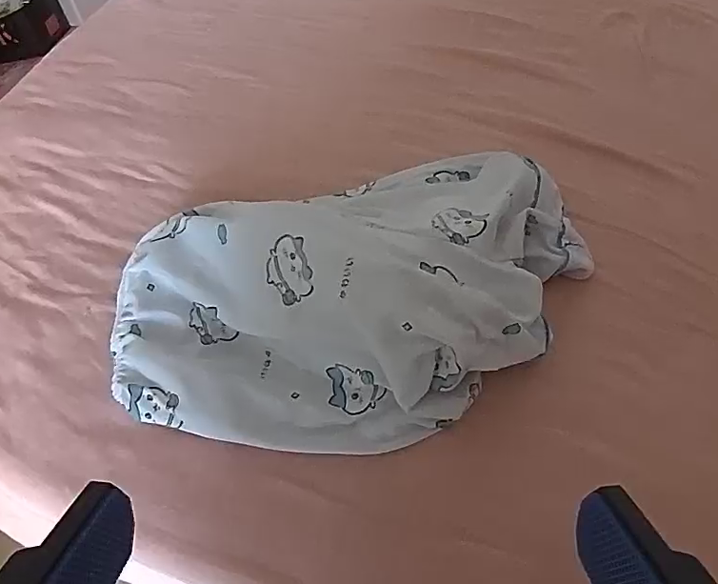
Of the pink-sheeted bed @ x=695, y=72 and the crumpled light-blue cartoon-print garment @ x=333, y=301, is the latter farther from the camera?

nope

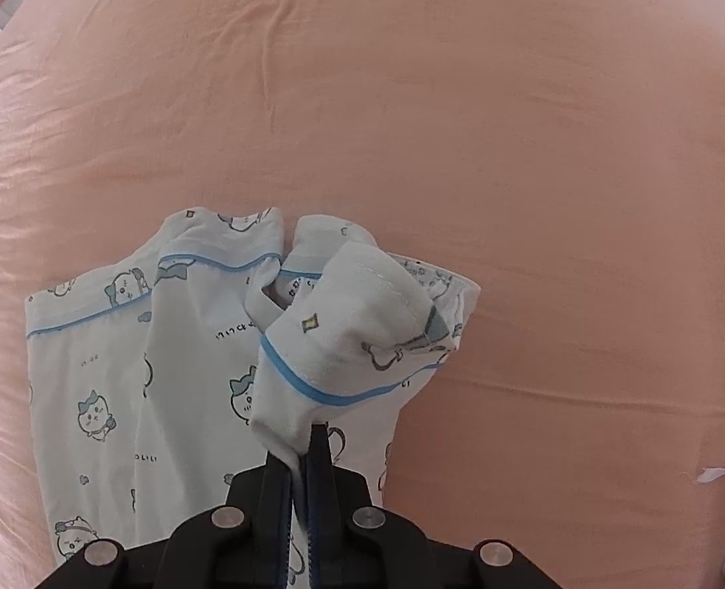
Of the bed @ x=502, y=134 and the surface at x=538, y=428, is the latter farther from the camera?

nope

